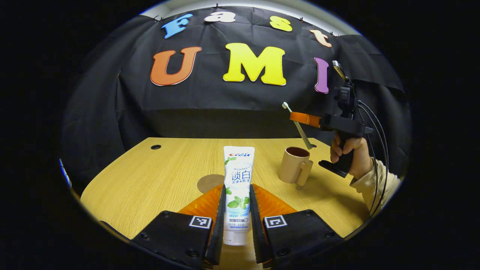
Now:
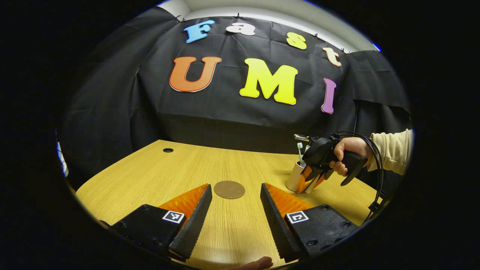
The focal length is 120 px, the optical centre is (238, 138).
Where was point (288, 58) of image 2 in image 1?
[273, 40]
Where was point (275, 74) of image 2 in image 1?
[260, 55]
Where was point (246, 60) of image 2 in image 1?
[227, 46]
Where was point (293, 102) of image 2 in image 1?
[283, 82]
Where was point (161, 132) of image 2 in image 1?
[150, 129]
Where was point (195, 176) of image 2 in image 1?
[180, 172]
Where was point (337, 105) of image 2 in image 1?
[332, 85]
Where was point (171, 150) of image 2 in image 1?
[159, 146]
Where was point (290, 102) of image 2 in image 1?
[279, 83]
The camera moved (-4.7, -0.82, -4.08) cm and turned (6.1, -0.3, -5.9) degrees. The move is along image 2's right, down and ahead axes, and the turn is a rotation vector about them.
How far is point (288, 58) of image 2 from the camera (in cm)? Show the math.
In image 1: (273, 40)
Lens distortion: too large to triangulate
Depth ≈ 57.2 cm
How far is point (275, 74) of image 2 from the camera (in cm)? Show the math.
In image 1: (260, 55)
Lens distortion: too large to triangulate
Depth ≈ 58.3 cm
